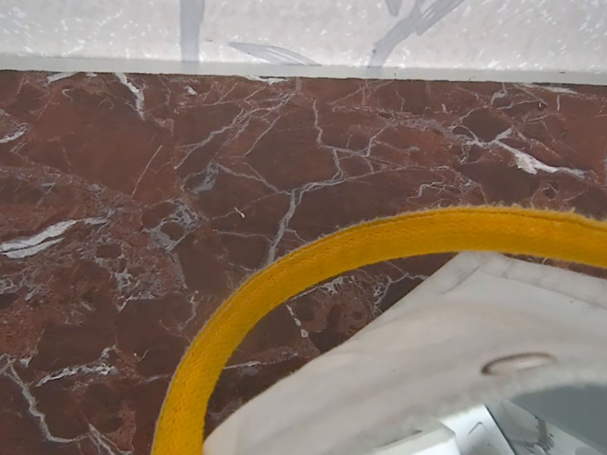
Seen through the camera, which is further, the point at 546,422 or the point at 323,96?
the point at 323,96

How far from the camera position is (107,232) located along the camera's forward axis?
0.39 m

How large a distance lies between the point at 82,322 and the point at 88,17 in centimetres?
29.6

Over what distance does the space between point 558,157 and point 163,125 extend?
0.38 m

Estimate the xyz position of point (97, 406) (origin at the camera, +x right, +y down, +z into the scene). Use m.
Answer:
(-0.142, 0.115, 0.319)

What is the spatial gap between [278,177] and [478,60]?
11.22 inches

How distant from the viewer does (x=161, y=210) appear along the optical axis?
406 mm

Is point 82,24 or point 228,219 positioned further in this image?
point 82,24

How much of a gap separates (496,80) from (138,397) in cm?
46.6

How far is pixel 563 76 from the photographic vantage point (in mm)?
581

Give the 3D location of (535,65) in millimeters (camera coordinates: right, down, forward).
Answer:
(252, -169, 601)

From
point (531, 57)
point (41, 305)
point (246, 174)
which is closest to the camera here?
point (41, 305)

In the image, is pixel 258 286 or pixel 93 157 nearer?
pixel 258 286

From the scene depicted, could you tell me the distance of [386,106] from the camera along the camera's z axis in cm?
51.3

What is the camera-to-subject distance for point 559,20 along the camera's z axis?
562mm

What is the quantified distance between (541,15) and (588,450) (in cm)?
45.5

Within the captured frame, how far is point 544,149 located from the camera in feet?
1.71

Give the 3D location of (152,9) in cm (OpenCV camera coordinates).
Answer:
(-15.1, -20.1, 47.7)

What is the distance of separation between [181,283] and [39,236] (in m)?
0.12

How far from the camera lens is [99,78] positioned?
18.46 inches

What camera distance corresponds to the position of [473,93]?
1.784ft

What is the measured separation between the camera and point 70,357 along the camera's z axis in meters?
0.33

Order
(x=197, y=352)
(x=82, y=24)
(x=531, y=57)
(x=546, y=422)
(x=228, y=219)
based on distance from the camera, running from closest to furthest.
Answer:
1. (x=197, y=352)
2. (x=546, y=422)
3. (x=228, y=219)
4. (x=82, y=24)
5. (x=531, y=57)
